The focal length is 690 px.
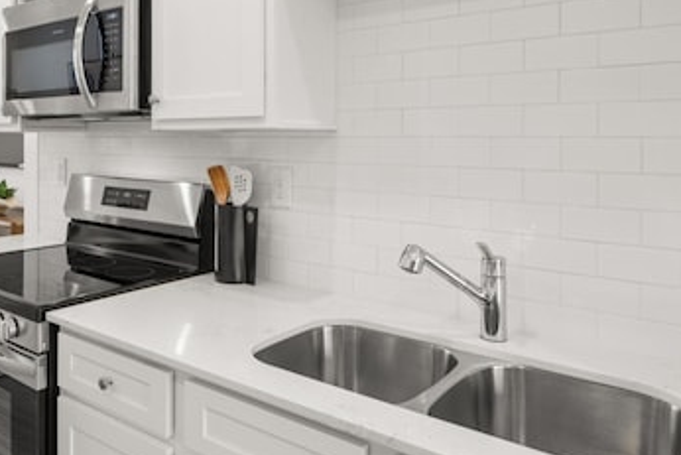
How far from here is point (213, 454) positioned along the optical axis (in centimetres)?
132

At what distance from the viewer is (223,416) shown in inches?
51.3

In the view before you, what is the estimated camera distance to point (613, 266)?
1.60 m

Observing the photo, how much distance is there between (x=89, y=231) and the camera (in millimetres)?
2473

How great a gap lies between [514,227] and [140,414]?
974mm

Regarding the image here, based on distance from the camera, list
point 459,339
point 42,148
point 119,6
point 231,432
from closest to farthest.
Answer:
point 231,432 < point 459,339 < point 119,6 < point 42,148

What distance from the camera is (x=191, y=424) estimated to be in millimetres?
1357

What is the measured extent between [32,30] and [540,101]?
5.38 feet

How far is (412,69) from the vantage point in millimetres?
1865

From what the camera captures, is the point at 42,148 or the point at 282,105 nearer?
the point at 282,105

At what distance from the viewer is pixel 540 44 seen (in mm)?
1673

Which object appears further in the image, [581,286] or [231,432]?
[581,286]

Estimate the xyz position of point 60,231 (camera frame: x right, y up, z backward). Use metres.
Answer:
(-1.19, -0.01, -2.79)

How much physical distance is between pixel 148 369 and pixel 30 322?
406 mm

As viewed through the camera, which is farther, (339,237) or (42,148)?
(42,148)

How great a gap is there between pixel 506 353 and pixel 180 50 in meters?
1.18

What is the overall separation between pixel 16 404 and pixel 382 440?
3.53 ft

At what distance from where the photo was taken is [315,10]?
1.90m

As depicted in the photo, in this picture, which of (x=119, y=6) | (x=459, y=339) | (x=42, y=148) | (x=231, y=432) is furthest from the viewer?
(x=42, y=148)

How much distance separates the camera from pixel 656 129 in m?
1.55

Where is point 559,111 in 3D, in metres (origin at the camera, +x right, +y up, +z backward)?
(0.47, 0.25, -1.65)

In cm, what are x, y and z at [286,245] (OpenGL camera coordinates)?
(-17, -6, -211)

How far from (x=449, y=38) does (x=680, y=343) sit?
0.87m
